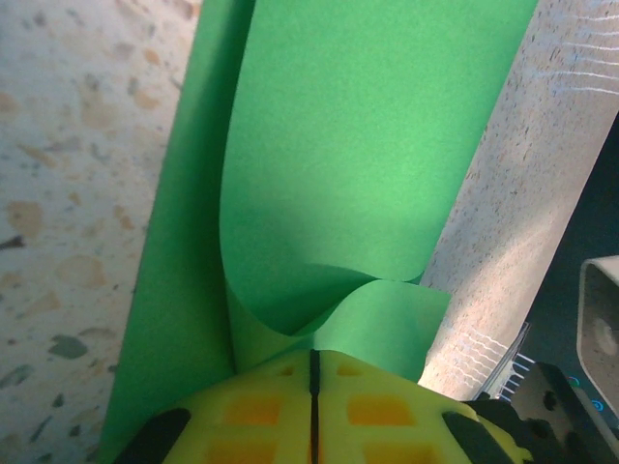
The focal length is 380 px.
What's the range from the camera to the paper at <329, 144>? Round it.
0.07 meters.
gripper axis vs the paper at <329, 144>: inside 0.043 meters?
No.
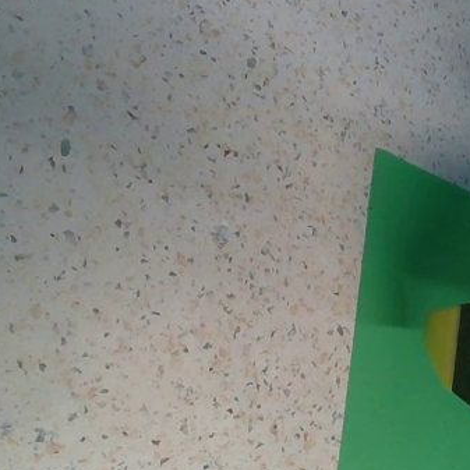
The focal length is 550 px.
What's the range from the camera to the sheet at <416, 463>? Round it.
0.26 meters.
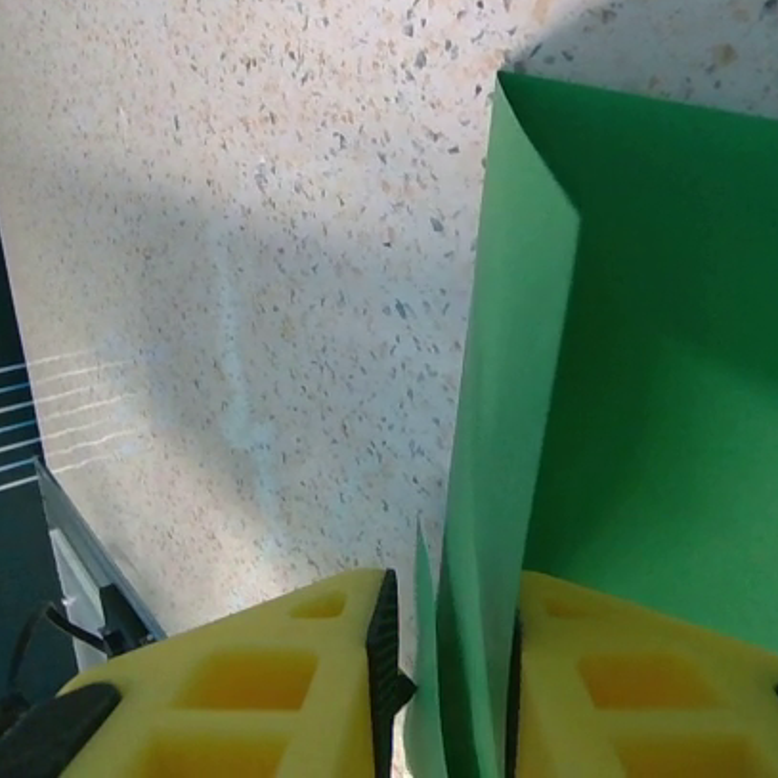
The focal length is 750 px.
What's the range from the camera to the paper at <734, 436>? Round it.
0.12 meters.
